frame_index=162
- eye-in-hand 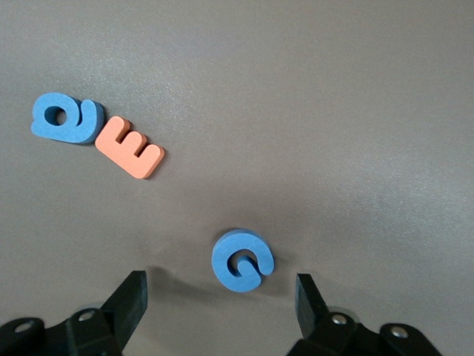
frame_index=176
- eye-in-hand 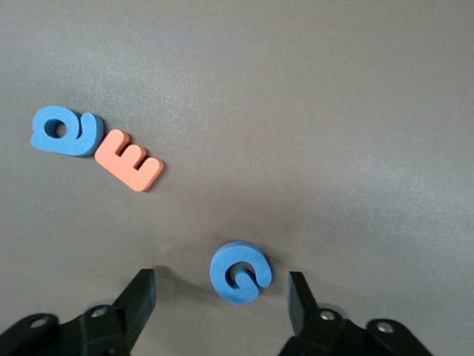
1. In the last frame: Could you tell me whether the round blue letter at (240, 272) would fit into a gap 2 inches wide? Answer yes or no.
yes
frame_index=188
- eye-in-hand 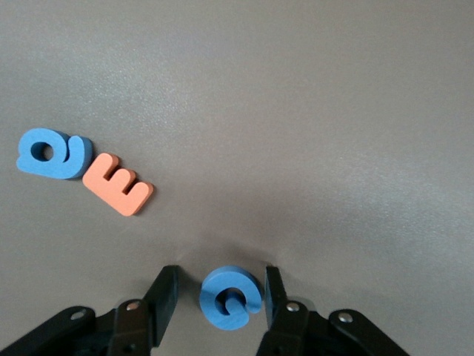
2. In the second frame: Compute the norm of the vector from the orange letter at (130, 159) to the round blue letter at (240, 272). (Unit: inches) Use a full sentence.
The actual distance between the orange letter at (130, 159) and the round blue letter at (240, 272) is close to 3.3 inches.
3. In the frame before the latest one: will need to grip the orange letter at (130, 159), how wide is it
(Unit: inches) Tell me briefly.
Edge to edge, the orange letter at (130, 159) spans 0.8 inches.
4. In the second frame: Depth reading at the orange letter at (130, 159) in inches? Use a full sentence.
From where the picture was taken, the orange letter at (130, 159) is about 5.8 inches away.
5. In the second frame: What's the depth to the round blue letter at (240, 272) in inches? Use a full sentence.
The distance between the lens and the round blue letter at (240, 272) is 6.0 inches.
